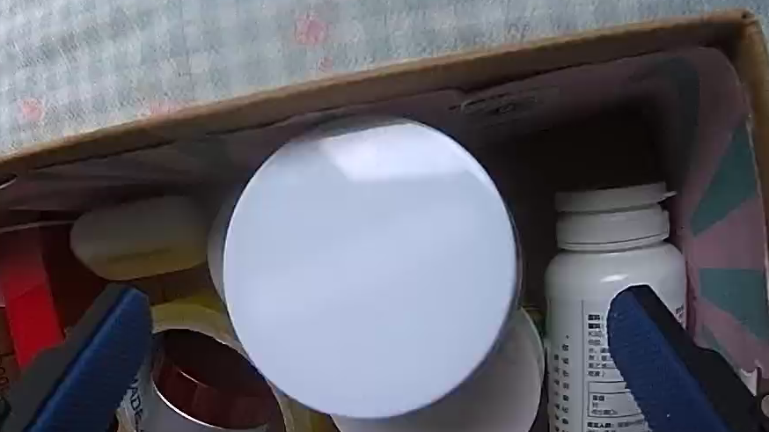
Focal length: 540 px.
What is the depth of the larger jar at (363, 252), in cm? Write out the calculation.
Physical size ≈ 6.3 cm
Endpoints: (316, 135), (427, 407)
Size in pixels = √((427 - 316)² + (407 - 135)²) = 294 px
Distance from the camera = focal length · physical size / size in pixels = 540 · 6.3 / 294 = 11.6 cm
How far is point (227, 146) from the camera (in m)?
0.141
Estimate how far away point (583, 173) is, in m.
0.184
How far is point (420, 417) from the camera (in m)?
0.146
